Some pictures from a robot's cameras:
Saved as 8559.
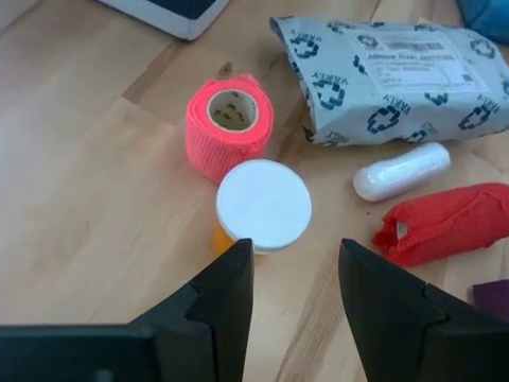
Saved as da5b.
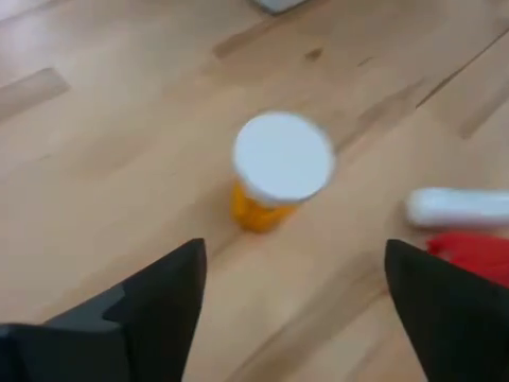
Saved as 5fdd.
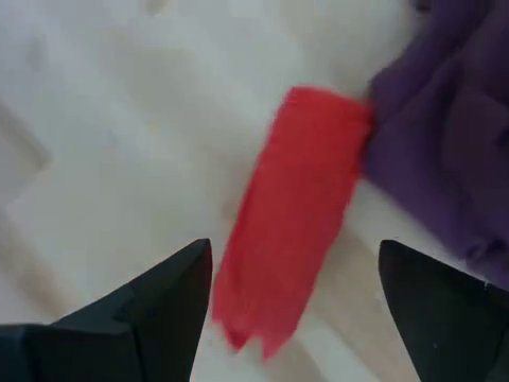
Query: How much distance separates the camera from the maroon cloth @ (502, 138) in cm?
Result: approximately 10.7cm
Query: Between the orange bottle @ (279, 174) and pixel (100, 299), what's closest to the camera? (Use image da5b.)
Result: pixel (100, 299)
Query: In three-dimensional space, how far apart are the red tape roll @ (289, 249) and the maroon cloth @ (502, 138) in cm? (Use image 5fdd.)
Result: approximately 9.8cm
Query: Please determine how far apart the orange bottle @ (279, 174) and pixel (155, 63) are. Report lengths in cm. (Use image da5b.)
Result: approximately 15.5cm
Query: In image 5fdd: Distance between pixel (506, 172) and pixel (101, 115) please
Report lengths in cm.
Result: approximately 18.6cm
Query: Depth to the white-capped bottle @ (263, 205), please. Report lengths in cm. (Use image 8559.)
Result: approximately 15.9cm
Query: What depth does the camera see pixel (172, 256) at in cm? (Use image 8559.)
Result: approximately 21.4cm
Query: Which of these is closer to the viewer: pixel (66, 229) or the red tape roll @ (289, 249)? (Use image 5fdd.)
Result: the red tape roll @ (289, 249)
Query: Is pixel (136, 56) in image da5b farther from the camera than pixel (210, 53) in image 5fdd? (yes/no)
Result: yes
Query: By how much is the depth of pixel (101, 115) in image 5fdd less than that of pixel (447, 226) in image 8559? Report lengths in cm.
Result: 3.6cm
